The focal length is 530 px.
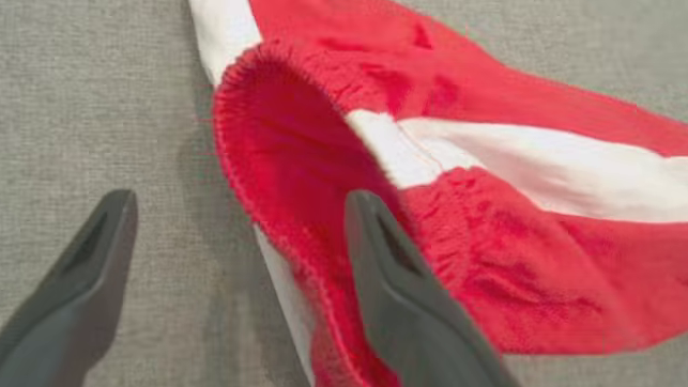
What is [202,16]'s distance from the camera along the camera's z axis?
0.169 m

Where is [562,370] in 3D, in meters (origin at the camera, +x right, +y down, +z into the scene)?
(0.082, 0.068, 0.224)

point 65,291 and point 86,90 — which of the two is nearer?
point 65,291

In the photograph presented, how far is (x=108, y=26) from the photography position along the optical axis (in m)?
0.171

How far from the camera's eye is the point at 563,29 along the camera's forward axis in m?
0.274

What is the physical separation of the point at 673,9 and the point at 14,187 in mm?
344

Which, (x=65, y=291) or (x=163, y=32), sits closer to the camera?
(x=65, y=291)

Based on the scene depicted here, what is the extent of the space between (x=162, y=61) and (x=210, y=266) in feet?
0.245

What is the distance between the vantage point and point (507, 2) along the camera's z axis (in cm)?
26.3

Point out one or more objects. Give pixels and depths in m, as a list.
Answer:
- waistband [268,67]: 0.133 m

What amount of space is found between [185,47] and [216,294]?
89mm

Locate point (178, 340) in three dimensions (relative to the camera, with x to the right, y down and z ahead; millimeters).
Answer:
(-51, 47, 159)

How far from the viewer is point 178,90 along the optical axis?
0.176 metres

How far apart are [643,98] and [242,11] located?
210 millimetres

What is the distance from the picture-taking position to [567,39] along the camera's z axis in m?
0.273

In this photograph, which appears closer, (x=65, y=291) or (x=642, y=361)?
(x=65, y=291)

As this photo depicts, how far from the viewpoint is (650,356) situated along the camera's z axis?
0.816ft

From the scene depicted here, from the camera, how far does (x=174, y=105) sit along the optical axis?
0.572 ft
